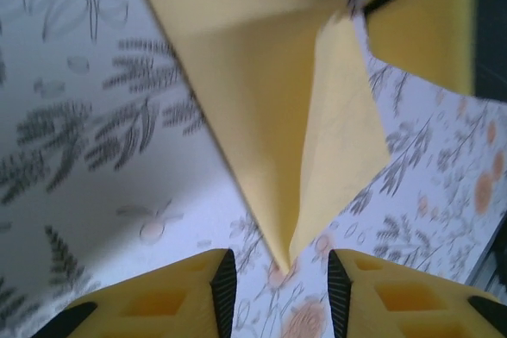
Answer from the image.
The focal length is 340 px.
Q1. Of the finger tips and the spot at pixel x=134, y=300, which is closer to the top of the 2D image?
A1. the finger tips

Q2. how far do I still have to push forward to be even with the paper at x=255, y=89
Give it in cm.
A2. about 6.5 cm

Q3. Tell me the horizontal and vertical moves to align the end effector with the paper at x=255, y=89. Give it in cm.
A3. 1.0 cm to the left and 3.0 cm up

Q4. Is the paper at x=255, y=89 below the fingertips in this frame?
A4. no

